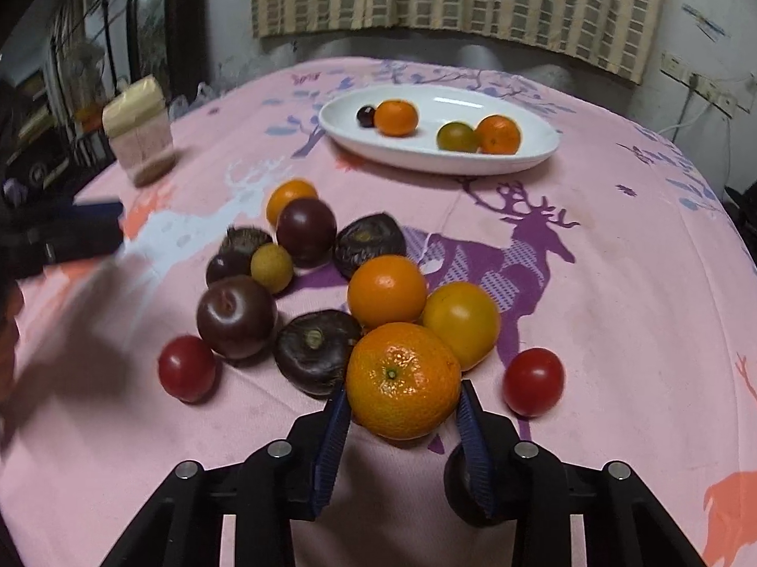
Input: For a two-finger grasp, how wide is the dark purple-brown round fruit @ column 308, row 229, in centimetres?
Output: 3.4 cm
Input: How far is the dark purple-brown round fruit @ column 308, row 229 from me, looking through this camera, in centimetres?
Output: 16.9 cm
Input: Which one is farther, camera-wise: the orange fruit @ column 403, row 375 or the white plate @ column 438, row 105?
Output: the white plate
